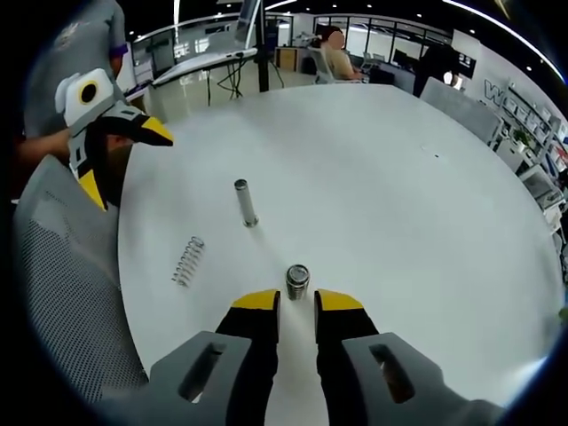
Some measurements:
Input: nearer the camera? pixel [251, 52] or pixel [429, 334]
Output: Pixel [429, 334].
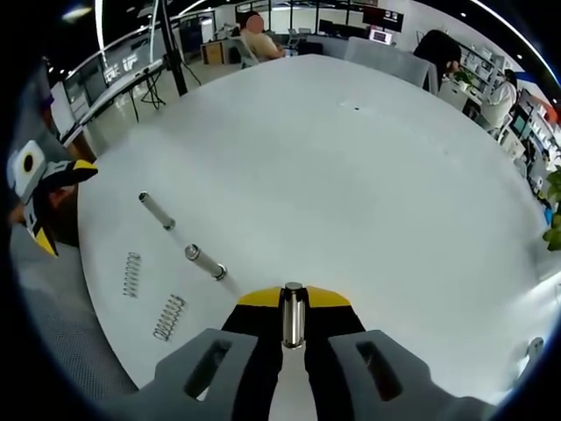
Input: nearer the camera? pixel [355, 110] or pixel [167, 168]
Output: Pixel [167, 168].
